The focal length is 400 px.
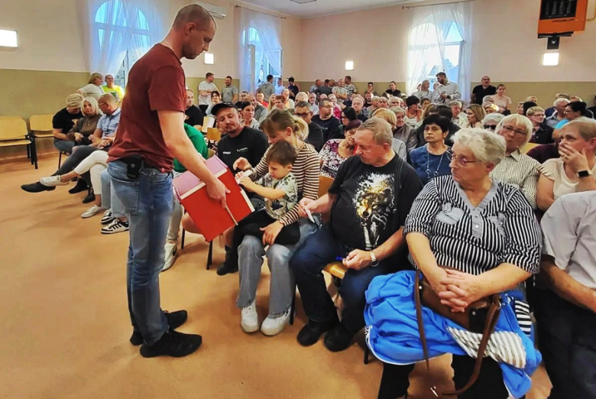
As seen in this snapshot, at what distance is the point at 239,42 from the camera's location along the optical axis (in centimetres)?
1023

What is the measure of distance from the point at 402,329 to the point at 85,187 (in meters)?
4.68

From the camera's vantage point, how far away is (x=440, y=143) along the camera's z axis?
2758mm

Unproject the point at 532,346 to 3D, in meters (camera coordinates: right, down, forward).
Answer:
(0.79, 0.50, 1.33)

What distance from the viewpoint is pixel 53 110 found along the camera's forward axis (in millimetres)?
7324

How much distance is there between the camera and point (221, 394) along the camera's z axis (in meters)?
1.67

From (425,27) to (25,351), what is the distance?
1067cm

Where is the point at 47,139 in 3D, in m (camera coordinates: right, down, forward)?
(-4.55, -1.09, 7.19)

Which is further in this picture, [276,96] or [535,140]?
[276,96]

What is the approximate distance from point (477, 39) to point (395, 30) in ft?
6.94

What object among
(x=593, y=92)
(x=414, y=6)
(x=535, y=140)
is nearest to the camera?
(x=535, y=140)

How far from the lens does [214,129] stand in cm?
492

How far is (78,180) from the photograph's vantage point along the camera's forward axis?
4.98 meters

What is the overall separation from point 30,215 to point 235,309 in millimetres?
2837

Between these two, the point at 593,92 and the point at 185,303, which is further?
the point at 593,92

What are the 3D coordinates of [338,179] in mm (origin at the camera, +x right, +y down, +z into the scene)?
(208, -105, 2051)

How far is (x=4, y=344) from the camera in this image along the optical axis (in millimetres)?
1970

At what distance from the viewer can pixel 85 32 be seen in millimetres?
7465

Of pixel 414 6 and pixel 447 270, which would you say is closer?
pixel 447 270

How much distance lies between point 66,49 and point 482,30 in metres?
8.92

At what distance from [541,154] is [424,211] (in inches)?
50.7

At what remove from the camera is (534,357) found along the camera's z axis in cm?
130

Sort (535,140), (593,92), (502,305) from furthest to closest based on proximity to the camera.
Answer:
(593,92)
(535,140)
(502,305)
